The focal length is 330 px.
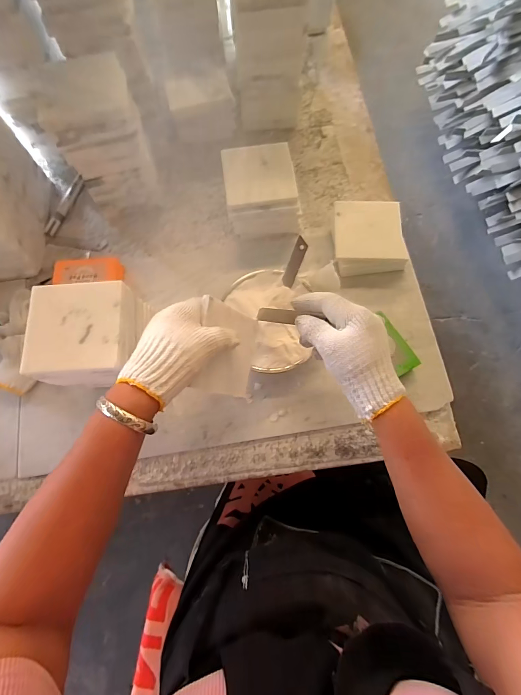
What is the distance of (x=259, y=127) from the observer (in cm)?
61.8

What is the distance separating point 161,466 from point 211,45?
690mm

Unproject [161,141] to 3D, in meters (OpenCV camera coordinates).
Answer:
(-0.172, -0.359, 0.588)

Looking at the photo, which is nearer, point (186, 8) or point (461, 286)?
point (186, 8)

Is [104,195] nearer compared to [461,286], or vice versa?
[104,195]

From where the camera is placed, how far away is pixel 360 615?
0.333 m

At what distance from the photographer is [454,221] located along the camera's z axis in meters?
1.550

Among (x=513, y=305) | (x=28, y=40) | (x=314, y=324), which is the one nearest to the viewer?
(x=314, y=324)

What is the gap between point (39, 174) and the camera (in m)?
0.592

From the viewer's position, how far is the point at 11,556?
0.825 feet

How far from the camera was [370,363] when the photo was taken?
31.1cm

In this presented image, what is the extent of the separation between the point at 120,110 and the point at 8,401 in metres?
0.423

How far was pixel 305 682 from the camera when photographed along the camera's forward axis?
8.59 inches

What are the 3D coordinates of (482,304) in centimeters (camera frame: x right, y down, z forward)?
(98.9, -19.0, 144.8)

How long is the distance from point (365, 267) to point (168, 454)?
0.395 metres

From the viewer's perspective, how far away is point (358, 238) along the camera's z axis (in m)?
0.487

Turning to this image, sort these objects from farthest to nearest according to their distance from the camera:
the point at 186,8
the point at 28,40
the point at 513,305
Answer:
the point at 513,305, the point at 186,8, the point at 28,40

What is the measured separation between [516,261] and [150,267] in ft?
4.707

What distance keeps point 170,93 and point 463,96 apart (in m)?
1.438

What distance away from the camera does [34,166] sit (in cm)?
57.8

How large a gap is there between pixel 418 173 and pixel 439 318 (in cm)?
79.2

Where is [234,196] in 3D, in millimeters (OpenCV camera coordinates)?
(-37, -215, 477)
